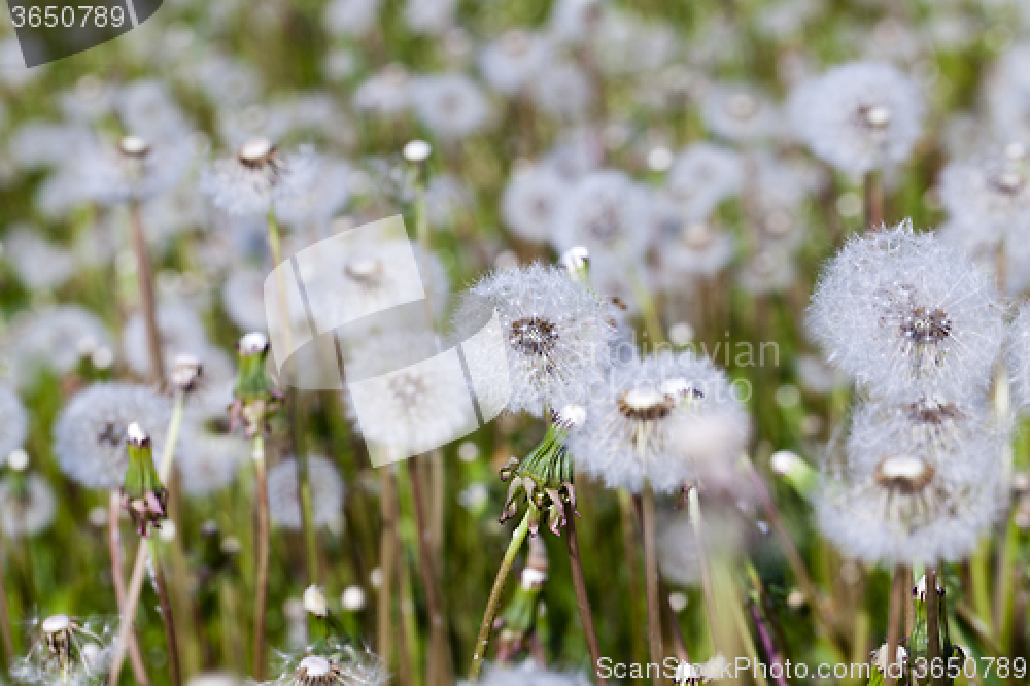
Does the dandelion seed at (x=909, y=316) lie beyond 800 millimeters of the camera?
nope
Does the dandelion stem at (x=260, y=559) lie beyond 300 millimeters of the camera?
yep
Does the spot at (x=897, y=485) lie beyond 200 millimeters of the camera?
yep
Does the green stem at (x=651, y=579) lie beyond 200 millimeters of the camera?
yep
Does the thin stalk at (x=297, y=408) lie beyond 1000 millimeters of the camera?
nope
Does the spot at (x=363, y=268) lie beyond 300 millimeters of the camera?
yep
